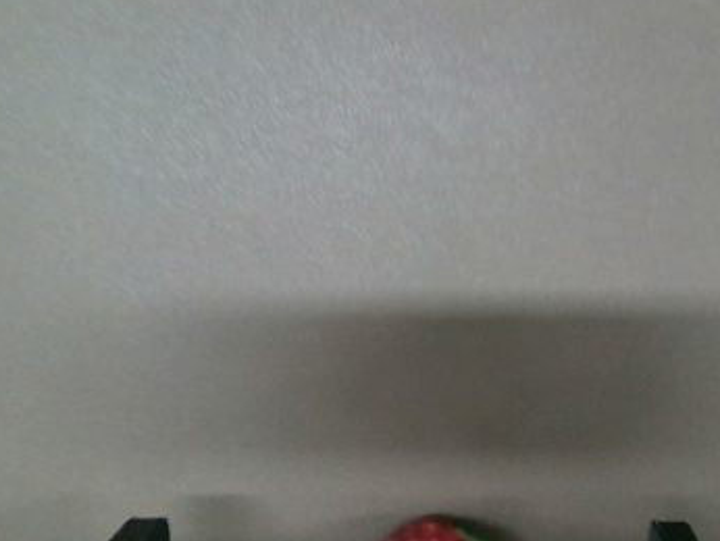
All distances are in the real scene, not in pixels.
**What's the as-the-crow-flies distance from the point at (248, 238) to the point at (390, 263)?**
Approximately 0.030 m

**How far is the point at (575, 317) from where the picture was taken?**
Approximately 0.163 m

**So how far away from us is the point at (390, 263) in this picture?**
Approximately 0.167 m

